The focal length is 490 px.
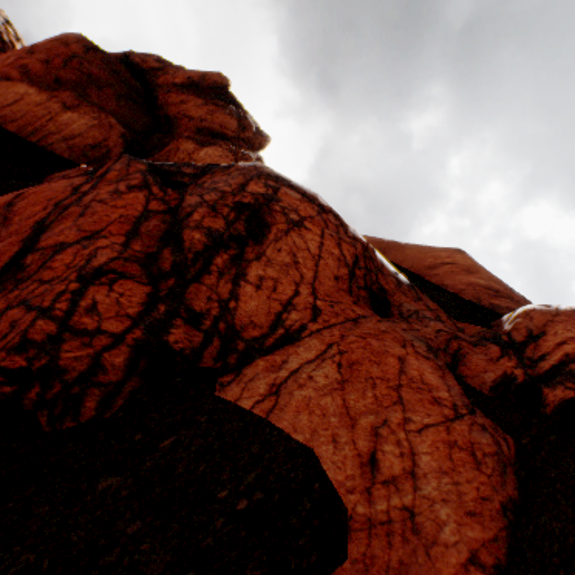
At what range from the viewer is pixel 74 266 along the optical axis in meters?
5.44

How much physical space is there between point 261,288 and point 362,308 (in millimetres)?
1295

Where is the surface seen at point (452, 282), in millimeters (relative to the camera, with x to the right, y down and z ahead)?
(3344, -98, 9747)

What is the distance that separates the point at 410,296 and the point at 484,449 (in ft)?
10.0

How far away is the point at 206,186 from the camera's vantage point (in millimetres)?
7142

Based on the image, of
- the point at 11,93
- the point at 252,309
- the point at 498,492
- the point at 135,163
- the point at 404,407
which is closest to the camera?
the point at 498,492

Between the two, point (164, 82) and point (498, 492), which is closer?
point (498, 492)

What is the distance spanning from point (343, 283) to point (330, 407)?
2.03 meters

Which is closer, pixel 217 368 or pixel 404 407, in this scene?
pixel 404 407

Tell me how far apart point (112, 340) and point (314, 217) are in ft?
10.6

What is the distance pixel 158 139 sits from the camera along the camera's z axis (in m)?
21.2

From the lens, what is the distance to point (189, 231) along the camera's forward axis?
5967 mm

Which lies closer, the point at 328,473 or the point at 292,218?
the point at 328,473

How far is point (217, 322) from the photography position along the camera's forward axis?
547 cm

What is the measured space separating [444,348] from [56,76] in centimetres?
1994

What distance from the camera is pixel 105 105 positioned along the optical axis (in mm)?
20949

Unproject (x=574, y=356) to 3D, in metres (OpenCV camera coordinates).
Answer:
(3.56, 0.86, 5.82)

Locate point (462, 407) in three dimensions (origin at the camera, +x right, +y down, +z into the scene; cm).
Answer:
(178, 122, 483)

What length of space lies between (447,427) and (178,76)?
843 inches

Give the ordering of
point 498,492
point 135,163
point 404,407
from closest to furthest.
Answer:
1. point 498,492
2. point 404,407
3. point 135,163

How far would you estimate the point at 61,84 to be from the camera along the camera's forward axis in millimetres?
20353

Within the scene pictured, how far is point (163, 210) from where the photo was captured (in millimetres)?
6278

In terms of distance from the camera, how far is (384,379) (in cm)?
512
